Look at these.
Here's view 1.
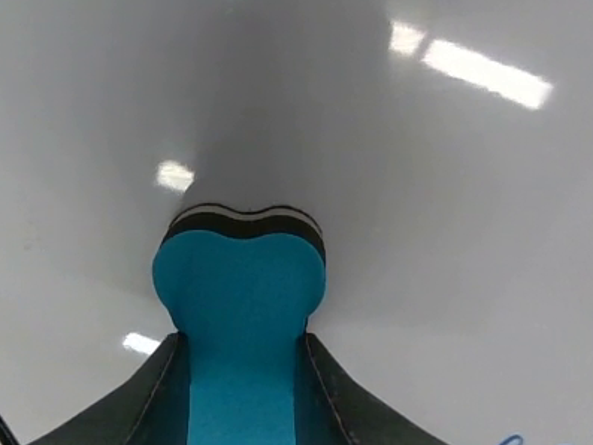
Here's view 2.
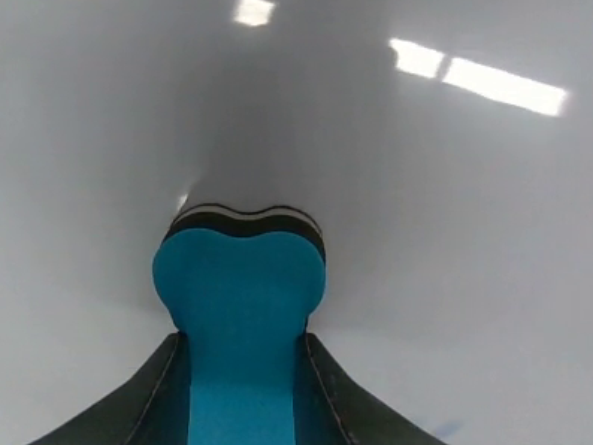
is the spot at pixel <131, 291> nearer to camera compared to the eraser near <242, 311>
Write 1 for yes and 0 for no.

0

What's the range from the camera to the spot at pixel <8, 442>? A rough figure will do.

18 centimeters

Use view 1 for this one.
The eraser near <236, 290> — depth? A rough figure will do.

14 centimeters

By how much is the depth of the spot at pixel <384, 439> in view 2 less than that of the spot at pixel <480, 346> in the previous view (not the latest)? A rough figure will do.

9 centimeters

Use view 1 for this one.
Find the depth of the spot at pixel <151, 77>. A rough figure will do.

14 centimeters

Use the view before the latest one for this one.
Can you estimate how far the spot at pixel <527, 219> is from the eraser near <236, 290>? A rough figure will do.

8 centimeters

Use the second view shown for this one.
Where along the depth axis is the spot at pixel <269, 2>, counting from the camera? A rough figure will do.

13 centimeters

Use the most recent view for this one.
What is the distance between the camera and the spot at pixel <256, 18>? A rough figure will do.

13 centimeters

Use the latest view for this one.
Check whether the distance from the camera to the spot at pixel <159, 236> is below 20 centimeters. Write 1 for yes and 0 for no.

1

